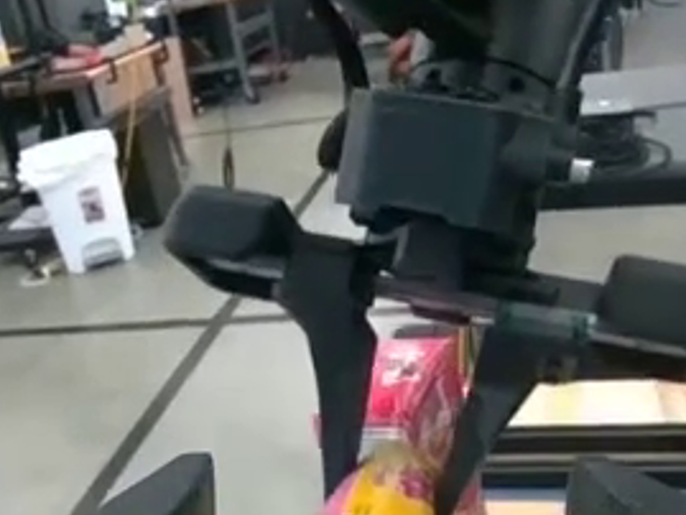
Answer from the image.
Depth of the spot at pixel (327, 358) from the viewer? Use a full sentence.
The picture puts the spot at pixel (327, 358) at a depth of 0.27 m.
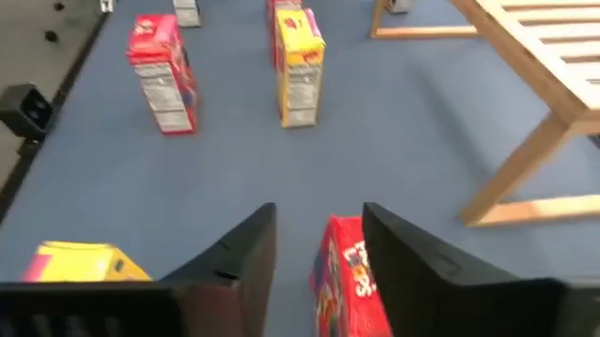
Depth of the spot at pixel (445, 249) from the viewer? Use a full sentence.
The picture puts the spot at pixel (445, 249) at a depth of 0.07 m.
